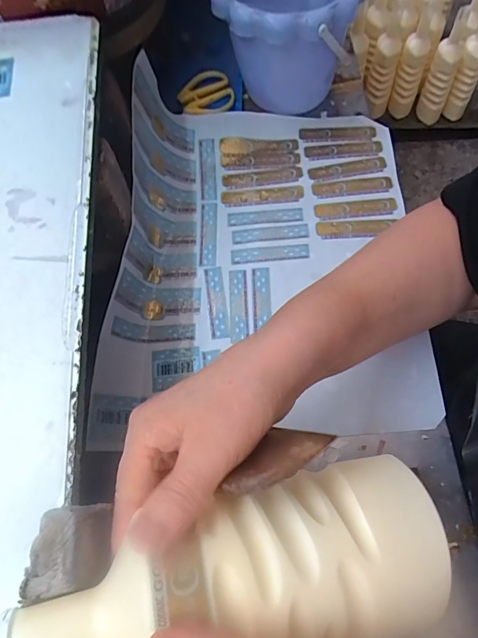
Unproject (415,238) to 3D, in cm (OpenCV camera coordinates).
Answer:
(12.4, -5.3, 27.2)

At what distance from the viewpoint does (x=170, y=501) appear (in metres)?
0.169

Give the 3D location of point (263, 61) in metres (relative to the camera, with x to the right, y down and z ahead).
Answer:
(0.032, -0.258, 0.466)

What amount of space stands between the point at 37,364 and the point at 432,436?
319mm

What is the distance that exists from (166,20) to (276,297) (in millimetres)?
369

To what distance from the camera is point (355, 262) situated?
0.264 meters

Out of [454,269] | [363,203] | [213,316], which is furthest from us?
[363,203]

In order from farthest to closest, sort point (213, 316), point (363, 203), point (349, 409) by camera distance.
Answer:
point (363, 203) > point (213, 316) > point (349, 409)

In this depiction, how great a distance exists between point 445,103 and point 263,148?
1.106 m

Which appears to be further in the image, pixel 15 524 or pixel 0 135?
pixel 0 135

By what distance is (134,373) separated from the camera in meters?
0.383

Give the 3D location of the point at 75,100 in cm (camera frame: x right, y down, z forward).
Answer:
(-12.1, -15.9, 35.7)

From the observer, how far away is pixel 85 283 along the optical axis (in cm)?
29.0

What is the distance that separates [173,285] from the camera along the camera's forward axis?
1.413 feet

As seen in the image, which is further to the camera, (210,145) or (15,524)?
(210,145)

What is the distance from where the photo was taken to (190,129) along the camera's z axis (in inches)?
20.28

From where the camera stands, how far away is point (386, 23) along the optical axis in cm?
130.8

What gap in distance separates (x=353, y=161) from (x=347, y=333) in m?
0.321

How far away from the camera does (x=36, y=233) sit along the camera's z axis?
12.20 inches

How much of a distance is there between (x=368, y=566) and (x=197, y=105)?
522 millimetres

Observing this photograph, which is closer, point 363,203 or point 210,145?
point 363,203

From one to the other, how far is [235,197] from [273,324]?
0.292 m

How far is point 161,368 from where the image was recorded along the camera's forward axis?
0.388 meters
